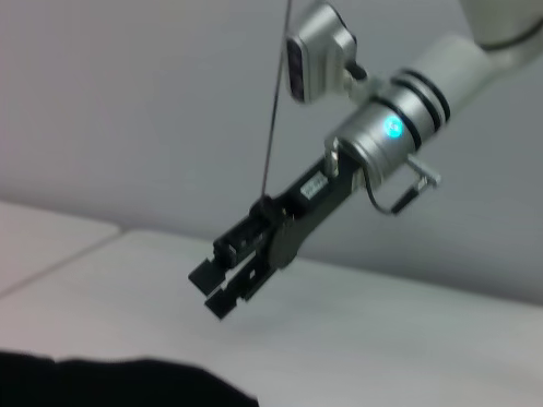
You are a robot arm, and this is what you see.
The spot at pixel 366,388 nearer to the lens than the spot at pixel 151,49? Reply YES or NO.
YES

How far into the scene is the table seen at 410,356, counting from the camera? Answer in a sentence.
From the viewpoint of this photo, the table seen at 410,356 is 59.7 centimeters away.

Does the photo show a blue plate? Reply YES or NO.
NO

